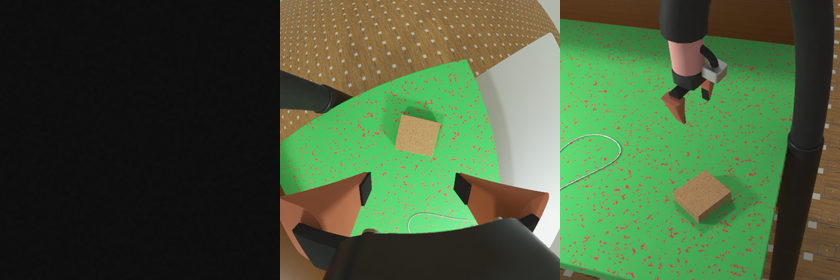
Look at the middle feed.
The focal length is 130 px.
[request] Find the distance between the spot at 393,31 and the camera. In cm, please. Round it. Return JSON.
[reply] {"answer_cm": 108}
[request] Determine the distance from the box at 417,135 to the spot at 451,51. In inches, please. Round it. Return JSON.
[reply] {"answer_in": 50}
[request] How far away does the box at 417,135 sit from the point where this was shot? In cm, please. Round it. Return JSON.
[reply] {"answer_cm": 33}
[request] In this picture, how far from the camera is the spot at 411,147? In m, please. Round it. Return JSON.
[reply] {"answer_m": 0.33}
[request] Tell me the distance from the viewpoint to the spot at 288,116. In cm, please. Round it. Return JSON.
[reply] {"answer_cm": 108}
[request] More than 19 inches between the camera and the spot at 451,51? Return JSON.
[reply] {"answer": true}
